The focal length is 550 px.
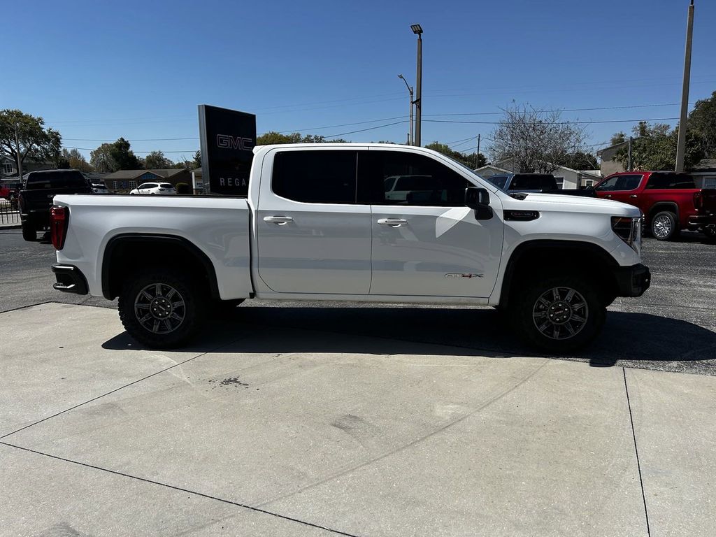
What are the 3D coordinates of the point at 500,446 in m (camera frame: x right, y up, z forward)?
(0.90, -1.13, 3.47)

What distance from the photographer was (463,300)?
5.14 meters

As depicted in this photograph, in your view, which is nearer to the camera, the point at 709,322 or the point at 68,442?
the point at 68,442

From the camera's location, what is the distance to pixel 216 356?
523 centimetres

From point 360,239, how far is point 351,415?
1.74 metres

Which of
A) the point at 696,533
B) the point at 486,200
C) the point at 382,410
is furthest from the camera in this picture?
the point at 486,200

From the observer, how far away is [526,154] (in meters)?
38.8

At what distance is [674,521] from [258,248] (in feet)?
12.4

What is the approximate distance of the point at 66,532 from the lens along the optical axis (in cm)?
268

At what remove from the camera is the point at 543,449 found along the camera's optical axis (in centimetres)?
343

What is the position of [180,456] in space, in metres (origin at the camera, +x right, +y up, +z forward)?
(-1.10, -1.17, 3.38)

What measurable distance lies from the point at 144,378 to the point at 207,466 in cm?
171

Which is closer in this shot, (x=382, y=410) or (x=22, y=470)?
(x=22, y=470)

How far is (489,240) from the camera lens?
4980mm

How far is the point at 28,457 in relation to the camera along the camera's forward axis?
3.39 meters

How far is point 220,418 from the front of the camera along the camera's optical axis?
3.89m

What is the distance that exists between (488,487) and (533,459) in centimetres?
44

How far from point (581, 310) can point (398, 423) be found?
2288 millimetres

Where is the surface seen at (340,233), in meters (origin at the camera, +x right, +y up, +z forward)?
(-0.16, 0.33, 5.05)

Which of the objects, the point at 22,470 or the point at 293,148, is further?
the point at 293,148

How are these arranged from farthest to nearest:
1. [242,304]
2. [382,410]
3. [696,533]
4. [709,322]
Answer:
[242,304], [709,322], [382,410], [696,533]

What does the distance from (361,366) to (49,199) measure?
13829 mm

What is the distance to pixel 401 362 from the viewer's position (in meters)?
5.00
